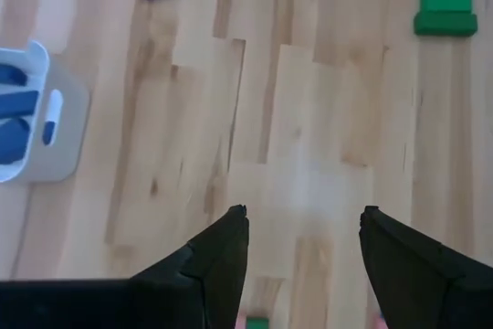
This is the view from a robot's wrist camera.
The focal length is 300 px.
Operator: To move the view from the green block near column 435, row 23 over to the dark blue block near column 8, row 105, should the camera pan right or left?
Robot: Left
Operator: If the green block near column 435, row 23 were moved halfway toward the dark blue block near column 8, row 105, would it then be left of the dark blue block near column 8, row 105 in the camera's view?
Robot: No
